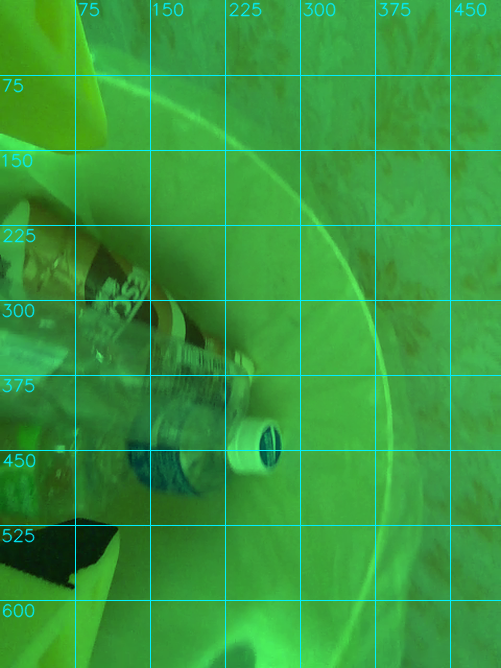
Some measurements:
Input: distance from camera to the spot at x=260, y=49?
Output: Roughly 7.5 inches.
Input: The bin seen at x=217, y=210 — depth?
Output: 7.5 inches, roughly.
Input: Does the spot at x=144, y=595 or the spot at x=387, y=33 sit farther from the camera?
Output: The spot at x=144, y=595 is the farther one.
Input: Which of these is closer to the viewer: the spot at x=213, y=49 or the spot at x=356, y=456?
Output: Should be the spot at x=356, y=456.
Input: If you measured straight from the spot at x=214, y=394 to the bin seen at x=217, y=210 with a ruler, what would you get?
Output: My estimate is 4.0 inches.
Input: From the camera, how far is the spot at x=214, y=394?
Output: It's 9.2 inches away.
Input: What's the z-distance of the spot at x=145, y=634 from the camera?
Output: Its depth is about 7.9 inches.
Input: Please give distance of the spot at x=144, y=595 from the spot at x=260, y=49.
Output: It comes to 11.2 inches.
